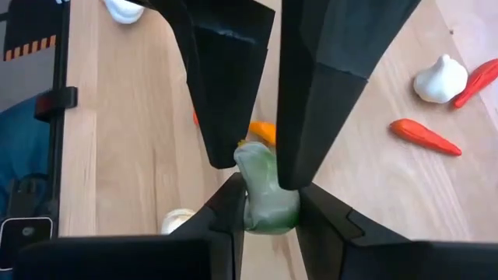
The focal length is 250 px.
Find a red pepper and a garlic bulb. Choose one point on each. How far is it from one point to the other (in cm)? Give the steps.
Red pepper: pixel (485, 74), depth: about 20.9 cm
Garlic bulb: pixel (440, 82), depth: about 20.1 cm
Gap across the image: about 4.4 cm
Depth gap = 20.9 - 20.1 = 0.8 cm
Distance = sqrt(gap across the image^2 + depth gap^2) = sqrt(4.4^2 + 0.8^2) = 4.5 cm
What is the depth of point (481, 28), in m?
0.229
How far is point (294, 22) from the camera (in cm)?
5.7
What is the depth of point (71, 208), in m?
0.263
